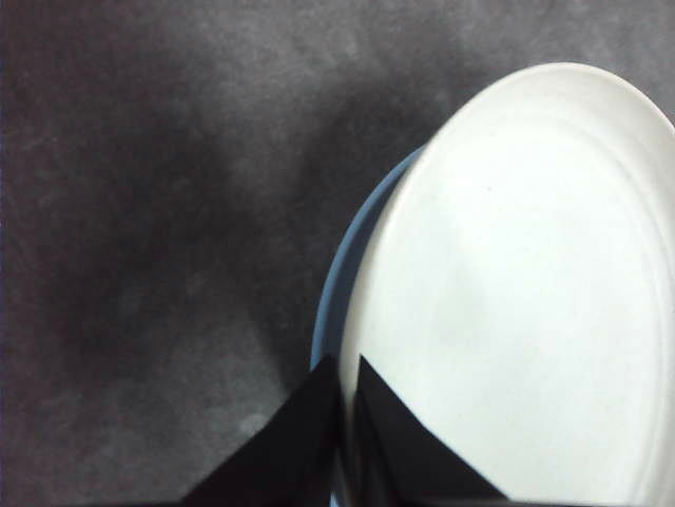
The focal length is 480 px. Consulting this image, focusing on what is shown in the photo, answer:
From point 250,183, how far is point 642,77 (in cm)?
23.0

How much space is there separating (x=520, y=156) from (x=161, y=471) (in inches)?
6.18

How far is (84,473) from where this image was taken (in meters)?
0.146

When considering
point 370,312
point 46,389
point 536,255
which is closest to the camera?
point 370,312

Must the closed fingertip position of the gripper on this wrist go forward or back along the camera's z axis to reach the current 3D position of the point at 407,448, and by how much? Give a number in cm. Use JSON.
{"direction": "back", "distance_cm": 4.3}

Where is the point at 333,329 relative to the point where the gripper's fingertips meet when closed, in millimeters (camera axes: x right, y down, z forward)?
(-4, -11, -1)

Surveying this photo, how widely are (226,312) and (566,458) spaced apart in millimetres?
143

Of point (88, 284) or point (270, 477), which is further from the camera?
point (88, 284)

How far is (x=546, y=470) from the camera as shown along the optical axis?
181mm

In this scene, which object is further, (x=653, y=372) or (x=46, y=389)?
(x=653, y=372)

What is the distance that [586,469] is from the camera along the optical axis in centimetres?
19.7

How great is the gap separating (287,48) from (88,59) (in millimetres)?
71

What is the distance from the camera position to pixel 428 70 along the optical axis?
21.3 cm

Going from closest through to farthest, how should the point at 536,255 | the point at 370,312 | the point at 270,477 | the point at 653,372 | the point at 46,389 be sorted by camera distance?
1. the point at 270,477
2. the point at 370,312
3. the point at 46,389
4. the point at 536,255
5. the point at 653,372

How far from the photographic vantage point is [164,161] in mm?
167

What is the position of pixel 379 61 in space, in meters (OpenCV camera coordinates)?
(0.014, -0.082, 0.204)

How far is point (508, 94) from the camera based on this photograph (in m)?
0.143

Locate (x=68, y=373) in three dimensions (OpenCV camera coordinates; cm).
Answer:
(-8.5, 3.7, 14.8)

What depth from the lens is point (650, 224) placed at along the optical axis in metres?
0.211

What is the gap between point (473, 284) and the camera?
154 mm

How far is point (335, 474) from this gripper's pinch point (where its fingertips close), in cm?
2.6

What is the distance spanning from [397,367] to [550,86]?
0.326 feet

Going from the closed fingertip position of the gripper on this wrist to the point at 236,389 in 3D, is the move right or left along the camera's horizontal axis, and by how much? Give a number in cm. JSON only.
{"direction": "left", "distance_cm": 3.8}

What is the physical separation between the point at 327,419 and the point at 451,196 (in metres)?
0.079

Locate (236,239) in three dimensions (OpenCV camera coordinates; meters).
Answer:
(-0.039, -0.005, 0.172)

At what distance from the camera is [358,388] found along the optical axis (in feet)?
0.338

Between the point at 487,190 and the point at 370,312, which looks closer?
the point at 370,312
